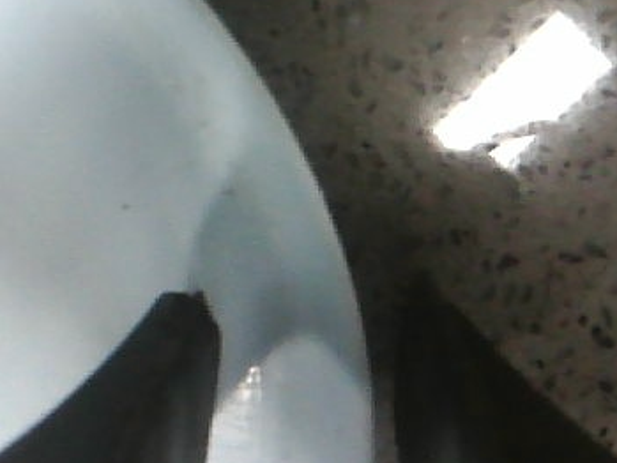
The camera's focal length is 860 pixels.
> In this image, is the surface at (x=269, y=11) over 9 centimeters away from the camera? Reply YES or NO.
YES
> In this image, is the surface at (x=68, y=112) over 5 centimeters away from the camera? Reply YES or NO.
YES
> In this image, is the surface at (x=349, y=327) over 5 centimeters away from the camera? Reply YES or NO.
YES
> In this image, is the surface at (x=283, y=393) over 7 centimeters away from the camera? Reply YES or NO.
YES
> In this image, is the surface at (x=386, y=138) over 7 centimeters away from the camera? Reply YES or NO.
YES
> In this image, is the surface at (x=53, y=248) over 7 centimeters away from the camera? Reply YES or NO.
YES
